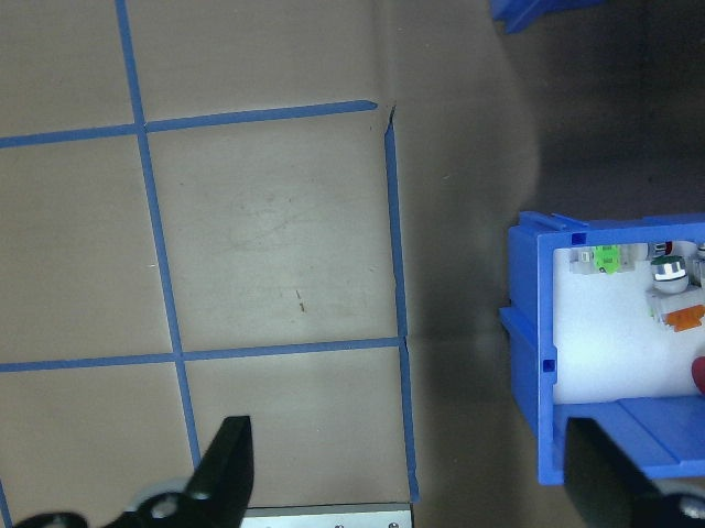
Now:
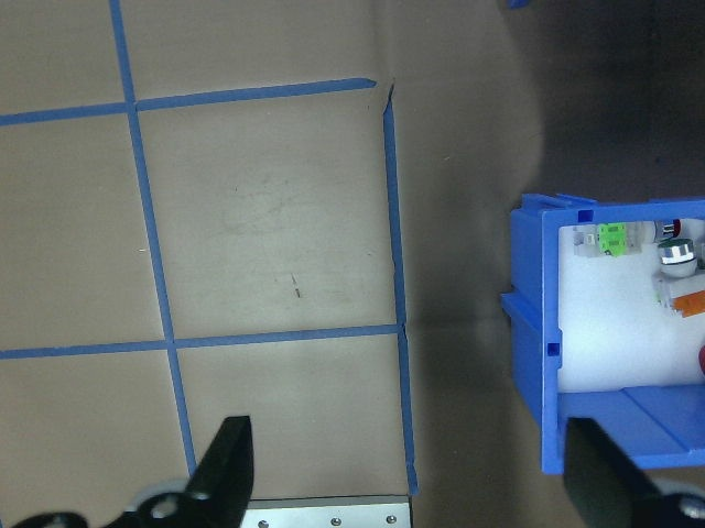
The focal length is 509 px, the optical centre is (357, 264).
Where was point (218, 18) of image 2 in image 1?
[225, 43]
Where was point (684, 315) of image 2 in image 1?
[676, 329]
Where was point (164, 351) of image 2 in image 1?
[172, 363]
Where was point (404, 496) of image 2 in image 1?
[406, 504]
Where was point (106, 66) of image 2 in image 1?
[116, 89]
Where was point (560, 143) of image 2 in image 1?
[555, 163]
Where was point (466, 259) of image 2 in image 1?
[465, 274]
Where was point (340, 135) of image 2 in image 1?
[343, 155]
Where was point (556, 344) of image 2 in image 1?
[552, 361]
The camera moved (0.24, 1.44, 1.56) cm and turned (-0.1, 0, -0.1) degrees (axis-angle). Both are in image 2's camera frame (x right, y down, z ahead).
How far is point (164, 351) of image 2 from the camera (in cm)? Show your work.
Same point in image 1: (172, 363)
Lens distortion: small
With the camera's turn undone = (172, 363) rotated by (0.1, 0, 0.1) degrees = (172, 362)
Shift in y = 362 - 351 = 11 px
Pixels from centre = 362 - 264 = 98 px
Depth = (focal length * move down - pixels from centre * move ahead) / shift = (509 * 1.44 - 98 * 1.56) / 11 = (732.96 - 152.88) / 11 = 580.08 / 11 = 52.7 cm
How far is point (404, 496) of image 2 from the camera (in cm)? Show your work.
Same point in image 1: (406, 504)
Lens distortion: small
With the camera's turn undone = (406, 504) rotated by (0.1, 0, 0.1) degrees = (406, 503)
Shift in y = 503 - 496 = 7 px, too small to triangulate
Estimated depth: about 55.2 cm
